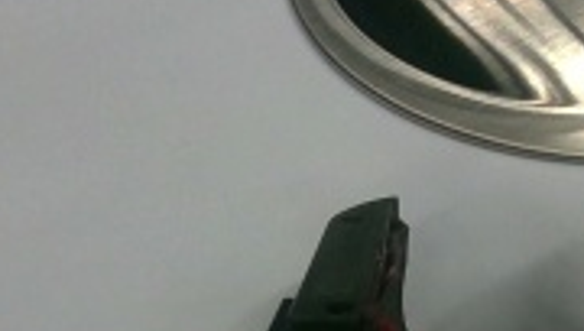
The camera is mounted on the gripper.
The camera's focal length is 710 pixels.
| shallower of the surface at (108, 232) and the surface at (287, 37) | the surface at (108, 232) |
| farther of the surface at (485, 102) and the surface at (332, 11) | the surface at (332, 11) |
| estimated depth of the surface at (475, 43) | 142 mm |
